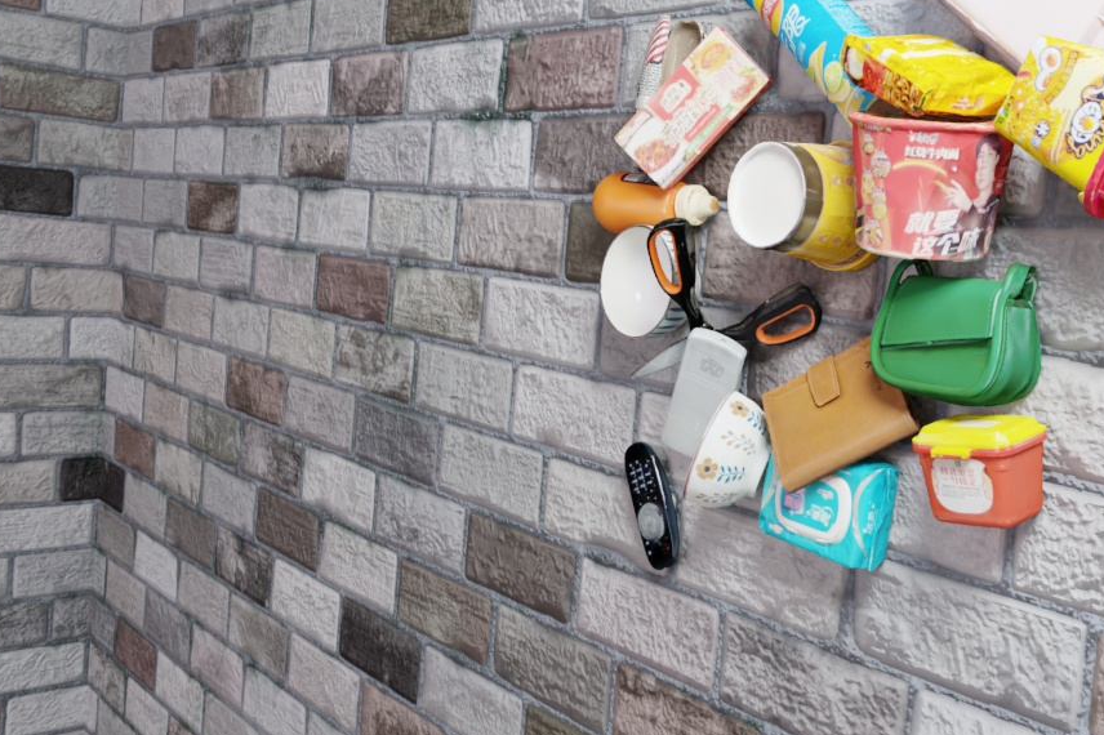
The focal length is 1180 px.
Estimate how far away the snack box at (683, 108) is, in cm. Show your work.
Edges: (745, 51), (638, 166)
Real size ≈ 15.6 cm
Size in pixels = √((745 - 638)² + (166 - 51)²) = 157 px
Distance from the camera = focal length · real size / size in pixels = 1180 · 15.6 / 157 = 117.2 cm
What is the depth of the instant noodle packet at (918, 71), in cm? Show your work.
Edges: (845, 73), (1013, 79)
Real size ≈ 13.4 cm
Size in pixels = √((1013 - 845)² + (79 - 73)²) = 168 px
Distance from the camera = focal length · real size / size in pixels = 1180 · 13.4 / 168 = 94.1 cm
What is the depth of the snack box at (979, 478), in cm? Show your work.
Edges: (912, 448), (1044, 447)
Real size ≈ 10.4 cm
Size in pixels = √((1044 - 912)² + (448 - 447)²) = 132 px
Distance from the camera = focal length · real size / size in pixels = 1180 · 10.4 / 132 = 93.0 cm
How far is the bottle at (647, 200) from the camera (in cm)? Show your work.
Edges: (592, 209), (715, 197)
Real size ≈ 12.9 cm
Size in pixels = √((715 - 592)² + (209 - 197)²) = 124 px
Distance from the camera = focal length · real size / size in pixels = 1180 · 12.9 / 124 = 122.8 cm
